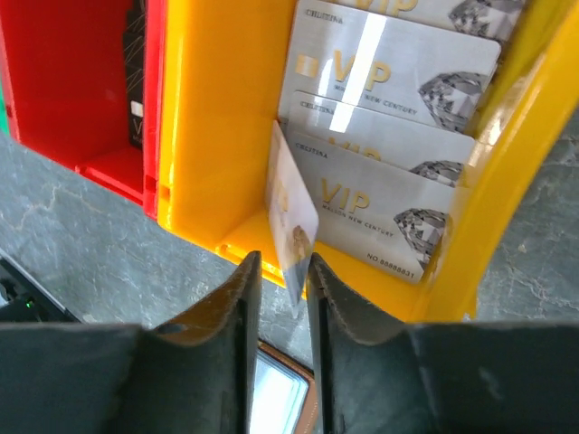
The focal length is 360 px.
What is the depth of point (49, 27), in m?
0.19
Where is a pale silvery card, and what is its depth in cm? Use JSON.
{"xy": [383, 214], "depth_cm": 17.0}
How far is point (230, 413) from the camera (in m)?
0.07
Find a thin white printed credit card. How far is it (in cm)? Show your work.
Location: (407, 70)
Edge pixels: (288, 58), (481, 93)
Span in pixels = √((481 - 288)² + (93 - 58)²) = 196 px
Physical span ≈ 8.4 cm
Distance = focal length × physical span / span in pixels = 360 × 8.4 / 196 = 15.4 cm
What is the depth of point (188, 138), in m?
0.14
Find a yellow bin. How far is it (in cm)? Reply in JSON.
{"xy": [226, 51], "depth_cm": 13.3}
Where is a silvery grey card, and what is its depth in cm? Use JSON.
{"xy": [485, 18], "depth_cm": 12.6}
